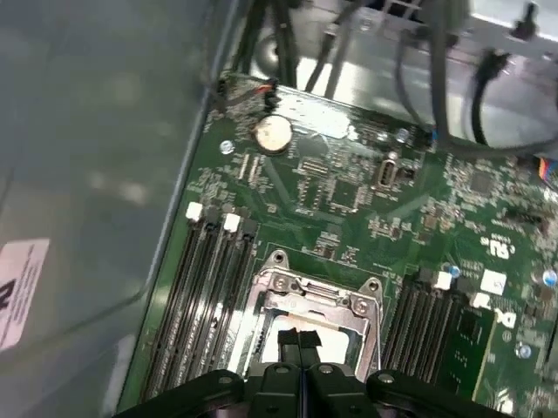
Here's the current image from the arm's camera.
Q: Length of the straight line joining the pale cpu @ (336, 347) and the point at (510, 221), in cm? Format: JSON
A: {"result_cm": 12.5}
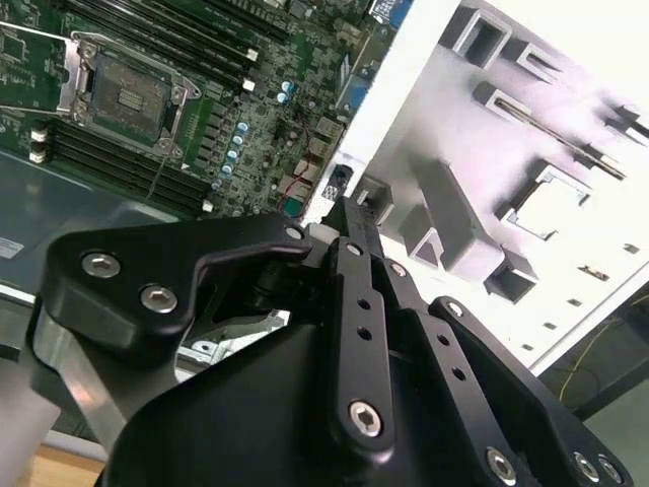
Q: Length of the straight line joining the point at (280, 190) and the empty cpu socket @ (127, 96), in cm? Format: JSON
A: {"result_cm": 14.5}
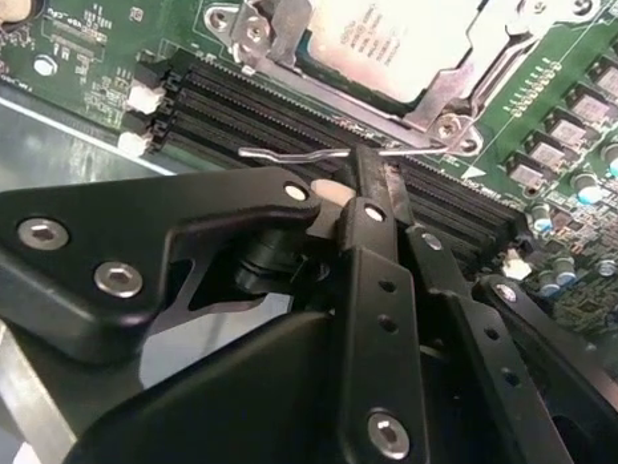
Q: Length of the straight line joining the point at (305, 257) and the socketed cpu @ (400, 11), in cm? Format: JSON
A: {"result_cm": 8.3}
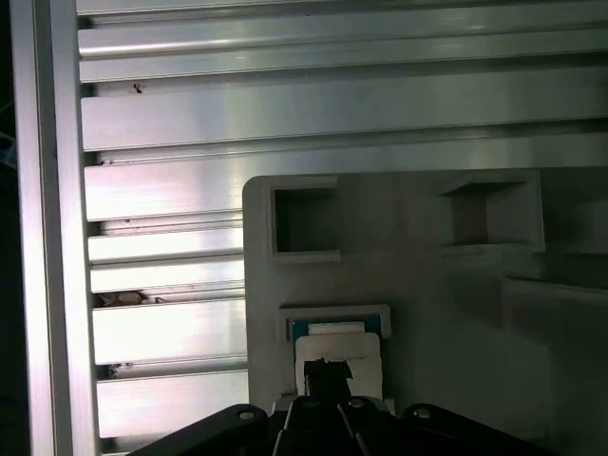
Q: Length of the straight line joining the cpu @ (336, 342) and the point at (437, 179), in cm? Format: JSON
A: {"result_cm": 10.4}
